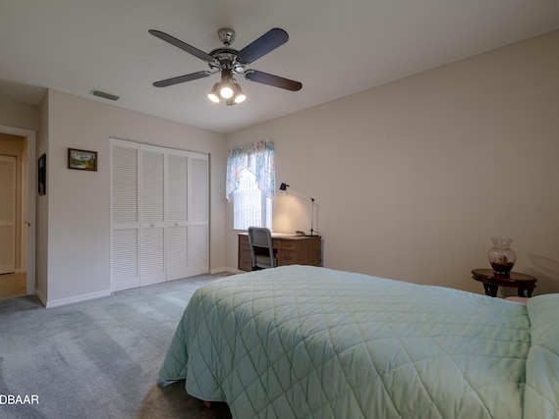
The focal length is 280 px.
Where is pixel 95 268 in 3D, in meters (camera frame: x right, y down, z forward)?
(-2.39, 0.77, 3.56)

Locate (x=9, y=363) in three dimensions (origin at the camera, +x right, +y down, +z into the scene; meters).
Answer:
(-1.99, 1.14, 2.01)

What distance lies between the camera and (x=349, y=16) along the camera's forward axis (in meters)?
2.04

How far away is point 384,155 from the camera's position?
316 centimetres

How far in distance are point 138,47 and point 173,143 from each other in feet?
6.96

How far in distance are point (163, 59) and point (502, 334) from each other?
3.05 meters

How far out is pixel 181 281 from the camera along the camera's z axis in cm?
439

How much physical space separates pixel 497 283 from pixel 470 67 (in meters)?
1.93

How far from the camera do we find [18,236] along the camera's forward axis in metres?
4.91

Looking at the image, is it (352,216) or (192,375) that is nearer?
(192,375)

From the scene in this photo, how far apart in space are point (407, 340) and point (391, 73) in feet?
9.13

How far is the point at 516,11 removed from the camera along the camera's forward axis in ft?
6.57

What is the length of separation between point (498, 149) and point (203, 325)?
277 centimetres

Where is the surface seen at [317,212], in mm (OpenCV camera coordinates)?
(518, 40, 3801)

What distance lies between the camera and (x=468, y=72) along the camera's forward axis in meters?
2.60

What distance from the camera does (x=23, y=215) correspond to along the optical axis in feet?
15.9

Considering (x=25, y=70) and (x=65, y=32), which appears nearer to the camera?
(x=65, y=32)

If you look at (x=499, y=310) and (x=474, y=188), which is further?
(x=474, y=188)

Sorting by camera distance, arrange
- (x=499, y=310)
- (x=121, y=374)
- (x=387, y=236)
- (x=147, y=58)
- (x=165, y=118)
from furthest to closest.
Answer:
1. (x=165, y=118)
2. (x=387, y=236)
3. (x=147, y=58)
4. (x=121, y=374)
5. (x=499, y=310)

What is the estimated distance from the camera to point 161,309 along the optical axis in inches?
123

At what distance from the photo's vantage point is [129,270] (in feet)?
13.0

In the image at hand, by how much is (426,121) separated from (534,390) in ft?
8.88

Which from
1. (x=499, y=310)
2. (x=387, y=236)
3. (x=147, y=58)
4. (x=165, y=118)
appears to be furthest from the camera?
(x=165, y=118)
